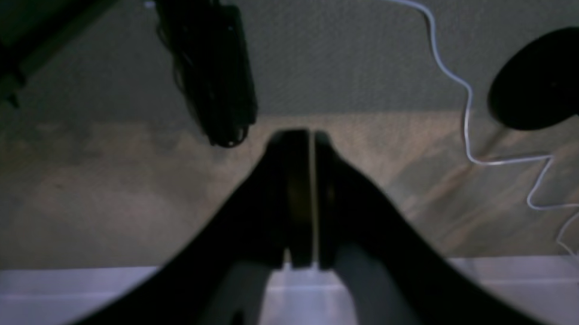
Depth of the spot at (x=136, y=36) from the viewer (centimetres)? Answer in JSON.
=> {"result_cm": 61.8}
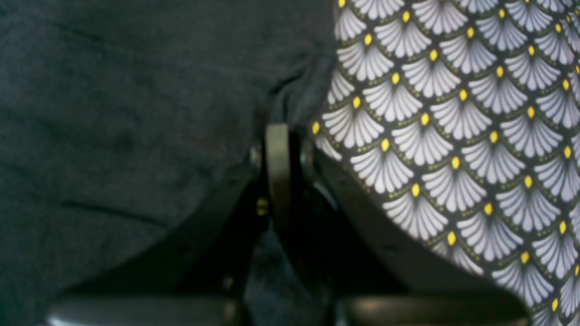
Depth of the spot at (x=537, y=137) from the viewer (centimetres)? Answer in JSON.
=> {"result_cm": 13.4}
